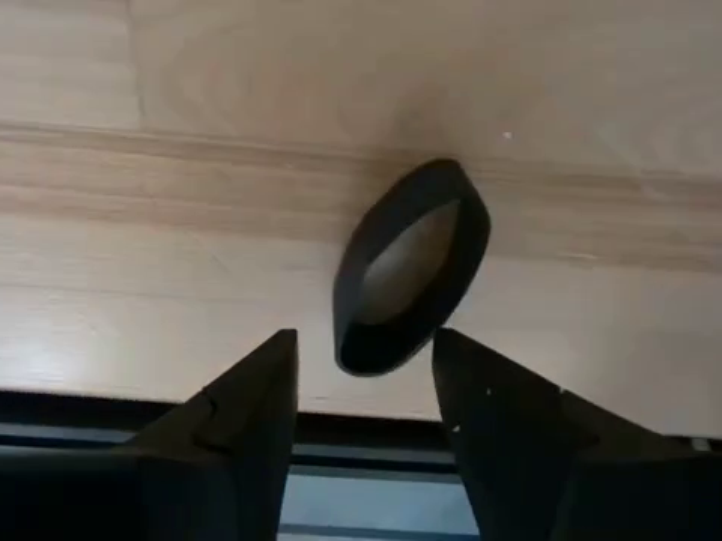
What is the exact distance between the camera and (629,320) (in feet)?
0.46

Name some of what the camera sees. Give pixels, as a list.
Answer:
- small black ring (411, 268)

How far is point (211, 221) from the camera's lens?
0.12 meters

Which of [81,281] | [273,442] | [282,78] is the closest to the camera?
[273,442]

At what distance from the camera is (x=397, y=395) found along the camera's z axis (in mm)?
157

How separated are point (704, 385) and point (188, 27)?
0.17m

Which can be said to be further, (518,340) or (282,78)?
(518,340)

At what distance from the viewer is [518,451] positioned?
7.2cm

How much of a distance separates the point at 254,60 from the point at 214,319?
7.2cm

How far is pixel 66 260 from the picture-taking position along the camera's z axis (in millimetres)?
123

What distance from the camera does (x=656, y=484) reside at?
0.05 metres

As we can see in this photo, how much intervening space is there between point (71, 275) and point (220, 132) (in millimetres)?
60

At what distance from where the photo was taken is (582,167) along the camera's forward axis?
11.4cm

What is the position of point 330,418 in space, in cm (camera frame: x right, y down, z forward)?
(-1.1, 5.0, 16.6)

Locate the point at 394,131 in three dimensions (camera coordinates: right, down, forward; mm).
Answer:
(7, -30, 107)

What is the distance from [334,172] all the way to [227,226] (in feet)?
0.10

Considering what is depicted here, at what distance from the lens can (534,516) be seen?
0.07 m

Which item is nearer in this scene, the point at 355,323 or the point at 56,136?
the point at 56,136
